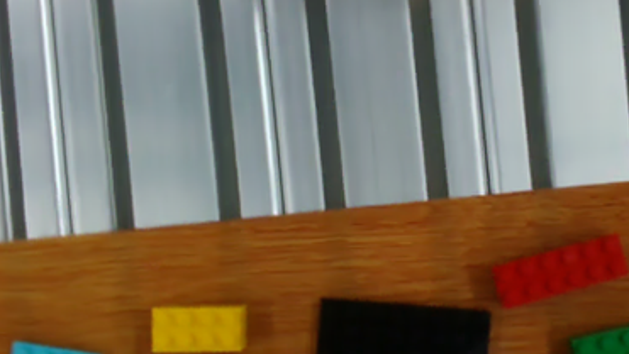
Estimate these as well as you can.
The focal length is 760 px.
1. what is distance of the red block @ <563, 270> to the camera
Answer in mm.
270 mm
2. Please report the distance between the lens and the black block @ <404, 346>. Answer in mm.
280 mm
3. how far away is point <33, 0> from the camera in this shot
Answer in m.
0.307 m
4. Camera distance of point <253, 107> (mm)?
297 mm
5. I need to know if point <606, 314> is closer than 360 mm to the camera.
yes
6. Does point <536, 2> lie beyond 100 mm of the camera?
yes
